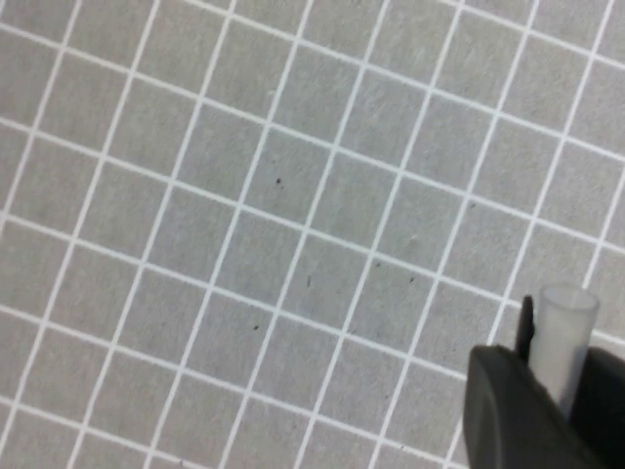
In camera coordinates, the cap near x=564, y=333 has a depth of 3.8 inches.
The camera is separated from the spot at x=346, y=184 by 12.5 inches.
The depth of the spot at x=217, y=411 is 12.4 inches.
